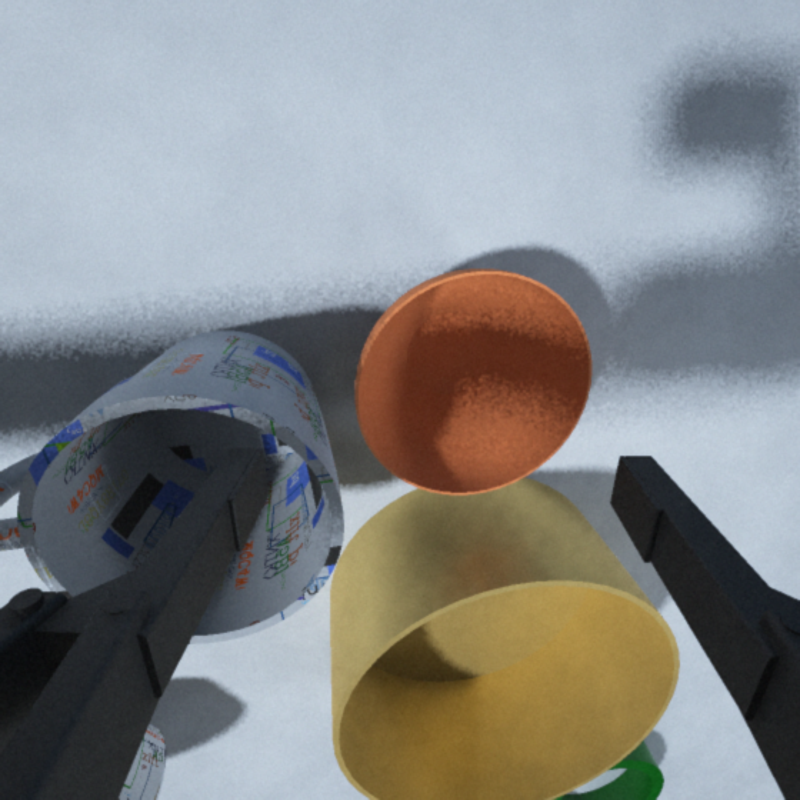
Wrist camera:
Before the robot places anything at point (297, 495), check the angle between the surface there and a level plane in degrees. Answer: ~83 degrees.
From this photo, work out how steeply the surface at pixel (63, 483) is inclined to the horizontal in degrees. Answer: ~86 degrees.
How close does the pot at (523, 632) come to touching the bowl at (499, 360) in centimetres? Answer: ~2.2 centimetres.
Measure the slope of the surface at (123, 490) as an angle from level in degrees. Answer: ~84 degrees.
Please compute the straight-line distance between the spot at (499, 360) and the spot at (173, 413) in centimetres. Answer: ~14.8 centimetres.
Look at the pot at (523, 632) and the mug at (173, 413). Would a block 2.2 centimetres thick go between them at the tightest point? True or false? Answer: True.
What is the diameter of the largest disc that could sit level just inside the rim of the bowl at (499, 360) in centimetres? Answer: ~9.0 centimetres.
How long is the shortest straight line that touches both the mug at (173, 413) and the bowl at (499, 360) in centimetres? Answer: ~1.2 centimetres.
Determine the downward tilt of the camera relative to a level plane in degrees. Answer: ~64 degrees.
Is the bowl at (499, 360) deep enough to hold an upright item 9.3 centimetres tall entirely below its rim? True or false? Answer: False.
